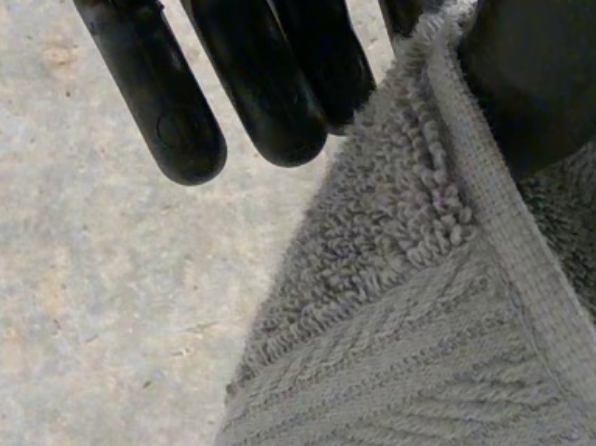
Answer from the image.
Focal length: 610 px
Question: From where this photo was taken, how far away is the spot at pixel (112,247) (mm)? Answer in a sentence.
Answer: From where the picture was taken, the spot at pixel (112,247) is about 586 millimetres away.

Question: I want to know how far the spot at pixel (49,355) is from the spot at pixel (192,241). [mm] Answer in a sentence.
Answer: A straight line from the spot at pixel (49,355) to the spot at pixel (192,241) would be 156 millimetres long.

Question: Find the depth of the spot at pixel (73,439). [mm] Answer in a sentence.
Answer: The estimated depth of the spot at pixel (73,439) from the camera is 587 millimetres.

Question: How much distance separates the camera from the spot at pixel (260,264) (mm)? Answer in a sentence.
Answer: Relative to the camera, the spot at pixel (260,264) sits at a depth of 619 millimetres.

Question: What's the 3D distance the spot at pixel (112,247) to the spot at pixel (260,264) (mm)? Answer in a sentence.
Answer: Measured in 3D, the distance from the spot at pixel (112,247) to the spot at pixel (260,264) is 138 millimetres.

Question: Please tell me the depth of the spot at pixel (49,355) as seen from the camera. [mm] Answer in a sentence.
Answer: In this image, the depth of the spot at pixel (49,355) is roughly 578 millimetres.

Question: I'm checking: the spot at pixel (192,241) further than 1000 millimetres from the camera? (Y/N)
Answer: N

Question: Is the spot at pixel (129,277) more than 1000 millimetres from where the picture was taken? (Y/N)
Answer: N

